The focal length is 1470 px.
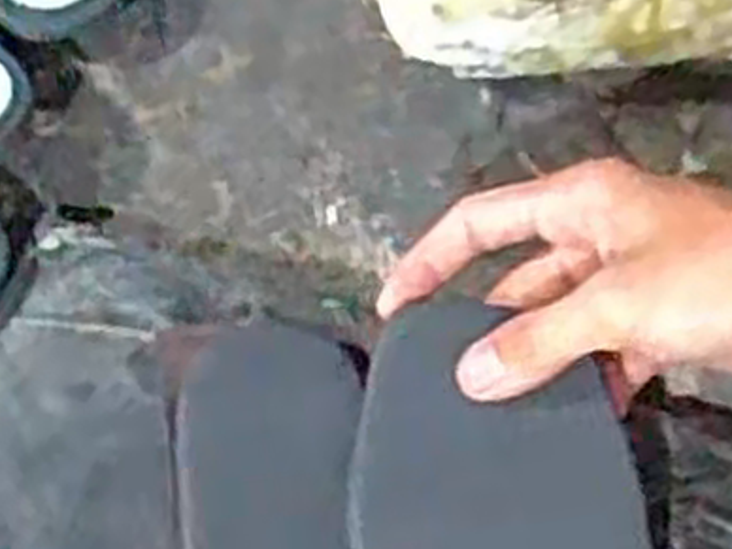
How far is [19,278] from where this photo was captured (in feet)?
1.80

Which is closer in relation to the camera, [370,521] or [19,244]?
[370,521]

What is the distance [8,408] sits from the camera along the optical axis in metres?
0.53

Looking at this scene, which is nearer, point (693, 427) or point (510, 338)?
point (510, 338)

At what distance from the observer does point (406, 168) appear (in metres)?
0.58

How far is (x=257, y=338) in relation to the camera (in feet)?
1.74

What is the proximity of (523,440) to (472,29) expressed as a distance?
0.15 m

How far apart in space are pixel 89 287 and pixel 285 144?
98 mm

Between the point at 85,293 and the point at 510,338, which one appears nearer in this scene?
the point at 510,338

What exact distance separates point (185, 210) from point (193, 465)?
11.7 centimetres

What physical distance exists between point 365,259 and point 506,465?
0.10 metres

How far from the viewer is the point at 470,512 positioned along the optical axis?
0.51 m

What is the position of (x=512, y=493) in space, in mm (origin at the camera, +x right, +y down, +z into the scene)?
(49, 74, 513)

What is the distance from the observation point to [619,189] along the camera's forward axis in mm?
474

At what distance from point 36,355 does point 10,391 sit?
0.02 m

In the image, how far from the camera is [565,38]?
558 mm

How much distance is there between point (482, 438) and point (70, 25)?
23.8cm

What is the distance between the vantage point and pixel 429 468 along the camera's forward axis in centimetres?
51.3

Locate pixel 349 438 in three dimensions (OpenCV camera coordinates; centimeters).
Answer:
(-0.6, 5.6, 51.4)

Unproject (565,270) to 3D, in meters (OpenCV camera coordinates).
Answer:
(0.066, -0.001, 0.506)

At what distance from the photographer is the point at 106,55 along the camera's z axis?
1.964 feet
